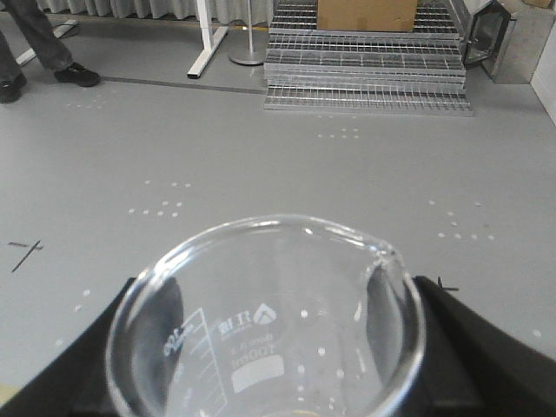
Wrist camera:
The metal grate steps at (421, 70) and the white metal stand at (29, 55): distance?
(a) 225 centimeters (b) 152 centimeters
a
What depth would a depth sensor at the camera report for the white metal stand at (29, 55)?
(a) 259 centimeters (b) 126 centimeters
a
